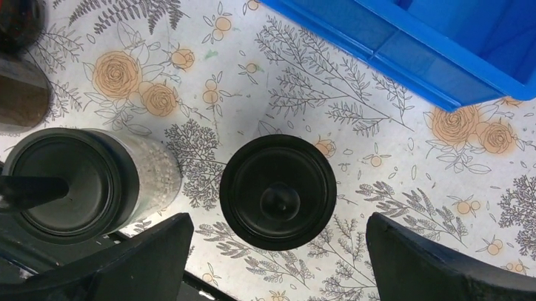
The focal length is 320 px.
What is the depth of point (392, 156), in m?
0.28
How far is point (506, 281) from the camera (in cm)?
7.0
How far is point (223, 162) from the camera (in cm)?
27.3
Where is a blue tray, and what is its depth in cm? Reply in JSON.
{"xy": [475, 66], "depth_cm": 18.8}
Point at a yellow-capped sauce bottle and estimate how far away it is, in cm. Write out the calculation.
Location: (7, 94)
Opposite edges: (6, 55), (6, 132)
Span in pixels = 132 − 55 = 77 px
Real span ≈ 5.7 cm
Depth = focal length × real span ÷ span in pixels = 320 × 5.7 ÷ 77 = 23.7 cm
